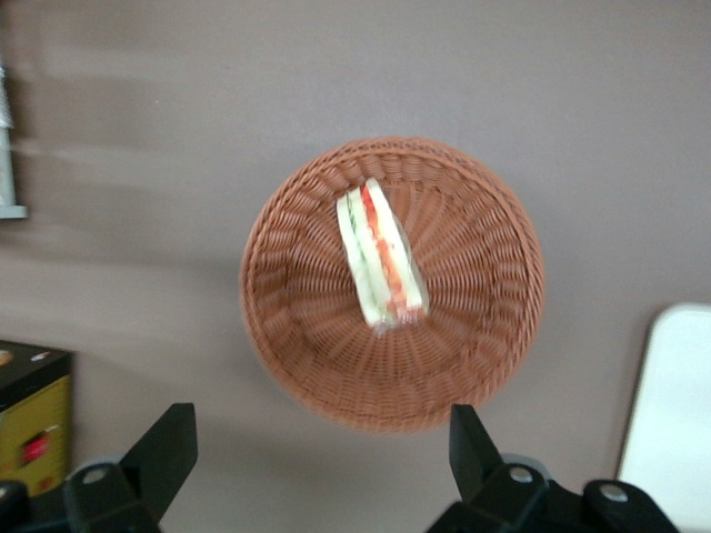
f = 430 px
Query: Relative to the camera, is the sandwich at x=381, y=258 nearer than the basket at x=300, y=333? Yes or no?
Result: yes
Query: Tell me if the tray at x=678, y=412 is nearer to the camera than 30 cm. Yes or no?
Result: no
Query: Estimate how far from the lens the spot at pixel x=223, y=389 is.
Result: I'd estimate 49.9 cm.
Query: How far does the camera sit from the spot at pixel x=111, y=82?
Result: Its depth is about 44.5 cm.
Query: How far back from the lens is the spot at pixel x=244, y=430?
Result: It's roughly 50.7 cm from the lens.
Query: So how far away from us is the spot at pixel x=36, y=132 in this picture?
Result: Its depth is about 45.6 cm.
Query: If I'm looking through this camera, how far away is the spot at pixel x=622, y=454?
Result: Depth: 49.9 cm.
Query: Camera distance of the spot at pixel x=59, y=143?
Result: Roughly 45.7 cm.
